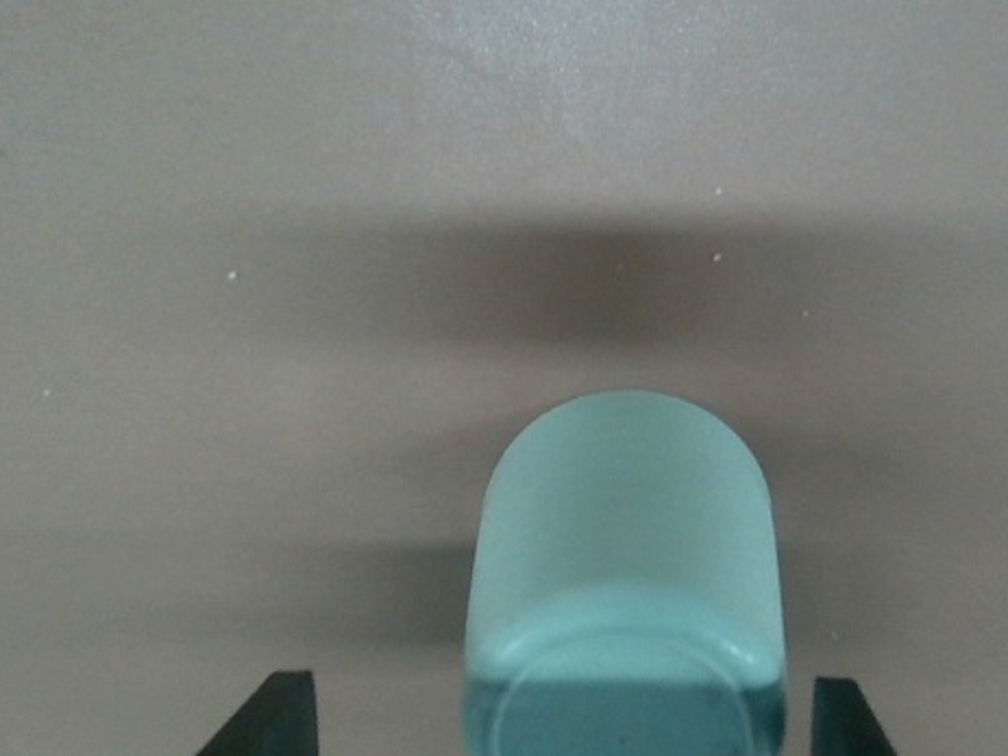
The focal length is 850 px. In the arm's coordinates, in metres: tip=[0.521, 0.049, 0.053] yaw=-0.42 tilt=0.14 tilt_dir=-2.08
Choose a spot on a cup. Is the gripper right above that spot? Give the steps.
Cup: pixel (623, 619)
Where the gripper would land: (572, 698)
Offset right in the picture ≈ 0.011 m
Offset up in the picture ≈ 0.030 m
Picture right, in the arm's axes = (cos(yaw), sin(yaw)) = (cos(-0.42), sin(-0.42)) = (0.913, -0.408)
Picture up, in the arm's axes = (-sin(yaw), cos(yaw)) = (0.408, 0.913)
Move = offset right * picture right + offset up * picture up = 0.011 * (0.913, -0.408) + 0.030 * (0.408, 0.913) = (0.022, 0.023) m
New position = tip + move = (0.521, 0.049) + (0.022, 0.023) = (0.543, 0.072) m
Length of the move = sqrt(0.022^2 + 0.023^2) = 0.032 m
Lined up (within 0.02 m)? 0.032 >= 0.02, so no
